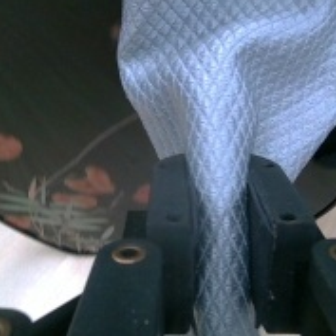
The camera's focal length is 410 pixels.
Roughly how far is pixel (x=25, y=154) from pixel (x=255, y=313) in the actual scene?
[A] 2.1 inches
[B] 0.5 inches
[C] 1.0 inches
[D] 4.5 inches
D
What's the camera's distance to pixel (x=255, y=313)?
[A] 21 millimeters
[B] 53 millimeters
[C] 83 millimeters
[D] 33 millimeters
C
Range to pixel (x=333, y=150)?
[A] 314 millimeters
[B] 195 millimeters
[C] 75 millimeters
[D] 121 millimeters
B
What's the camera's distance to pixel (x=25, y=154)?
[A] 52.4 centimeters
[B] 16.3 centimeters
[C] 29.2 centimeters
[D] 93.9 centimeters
B
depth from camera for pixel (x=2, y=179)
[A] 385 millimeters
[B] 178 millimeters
B
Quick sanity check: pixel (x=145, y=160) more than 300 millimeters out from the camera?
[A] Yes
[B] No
B
